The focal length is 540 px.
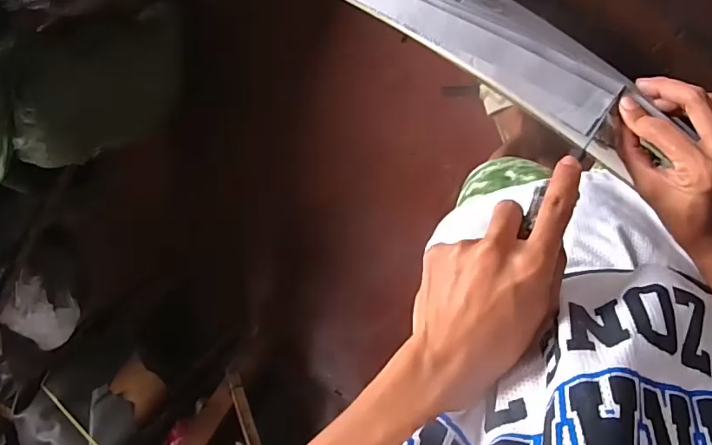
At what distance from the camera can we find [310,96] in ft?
4.395

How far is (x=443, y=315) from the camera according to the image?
0.303m

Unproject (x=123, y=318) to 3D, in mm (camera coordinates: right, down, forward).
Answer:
(-755, 276, 1577)

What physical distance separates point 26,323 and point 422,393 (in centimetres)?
232.7

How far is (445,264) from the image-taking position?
1.012 feet

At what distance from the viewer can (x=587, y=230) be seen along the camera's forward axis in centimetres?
40.5

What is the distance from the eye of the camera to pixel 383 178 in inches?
55.84

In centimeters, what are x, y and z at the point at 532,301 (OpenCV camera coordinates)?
(9.8, 4.4, 28.3)

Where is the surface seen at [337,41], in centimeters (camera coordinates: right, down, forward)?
(-5.8, -44.0, 125.5)

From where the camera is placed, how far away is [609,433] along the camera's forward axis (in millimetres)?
193

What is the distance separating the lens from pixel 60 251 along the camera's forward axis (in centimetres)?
176.6

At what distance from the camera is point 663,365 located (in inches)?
9.19

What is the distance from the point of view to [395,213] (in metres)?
1.458
